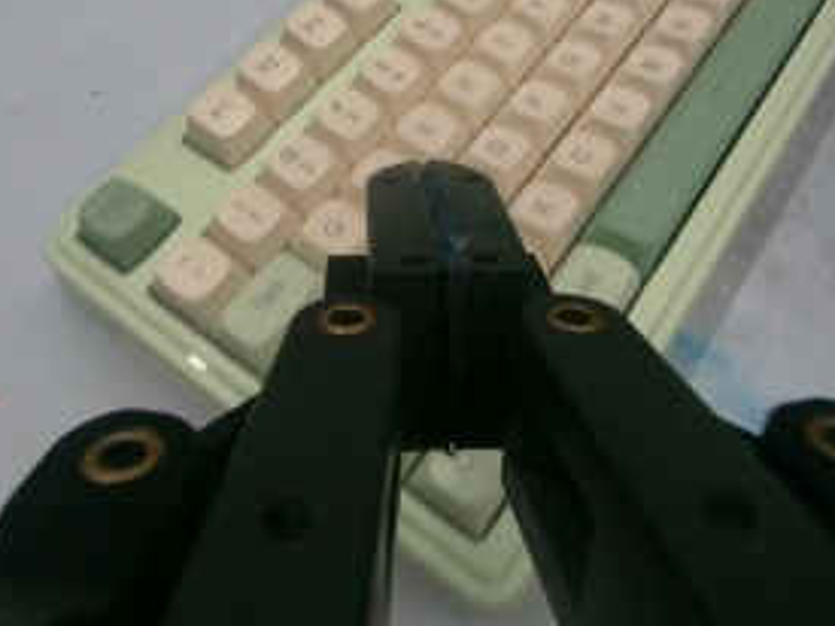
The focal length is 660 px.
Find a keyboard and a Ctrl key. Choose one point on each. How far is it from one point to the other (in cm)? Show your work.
Keyboard: pixel (578, 44), depth ≈ 18.3 cm
Ctrl key: pixel (126, 223), depth ≈ 15.8 cm
Offset in the image plane ≈ 12.7 cm
Depth offset = 18.3 − 15.8 = 2.5 cm
Straight-line distance = √(offset in the image plane² + depth offset²) = √(12.7² + 2.5²) = 12.9 cm
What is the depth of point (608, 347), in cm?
7.3
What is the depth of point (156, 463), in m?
0.061
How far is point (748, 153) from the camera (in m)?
0.170
